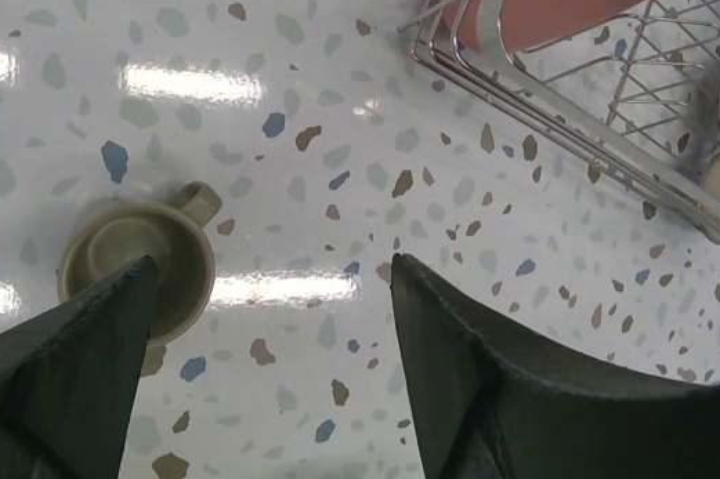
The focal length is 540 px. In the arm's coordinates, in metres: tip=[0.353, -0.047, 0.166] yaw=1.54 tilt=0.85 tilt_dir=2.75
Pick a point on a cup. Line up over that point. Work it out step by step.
Cup: pixel (159, 231)
Spot straight below the gripper: (195, 211)
Offset right in the picture ≈ -0.012 m
Offset up in the picture ≈ -0.014 m
Picture right, in the arm's axes = (cos(yaw), sin(yaw)) = (cos(1.54), sin(1.54)) = (0.031, 1.000)
Picture up, in the arm's axes = (-sin(yaw), cos(yaw)) = (-1.000, 0.031)
Move = offset right × picture right + offset up × picture up = -0.012 × (0.031, 1.000) + (-0.014) × (-1.000, 0.031) = (0.014, -0.012) m
Target = tip + move = (0.353, -0.047) + (0.014, -0.012) = (0.367, -0.059) m
Length of the move = √(0.014² + (-0.012)²) = 0.018 m
Lined up before the move (within 0.02 m)? 0.018 < 0.02, so yes
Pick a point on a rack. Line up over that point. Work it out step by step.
Rack: pixel (635, 111)
Spot straight below the gripper: (195, 211)
Offset right in the picture ≈ 0.363 m
Offset up in the picture ≈ 0.059 m
Picture right, in the arm's axes = (cos(yaw), sin(yaw)) = (cos(1.54), sin(1.54)) = (0.031, 1.000)
Picture up, in the arm's axes = (-sin(yaw), cos(yaw)) = (-1.000, 0.031)
Move = offset right × picture right + offset up × picture up = 0.363 × (0.031, 1.000) + 0.059 × (-1.000, 0.031) = (-0.048, 0.365) m
Target = tip + move = (0.353, -0.047) + (-0.048, 0.365) = (0.305, 0.318) m
Length of the move = √((-0.048)² + 0.365²) = 0.368 m
Lined up before the move (within 0.02 m)? 0.368 ≥ 0.02, so no
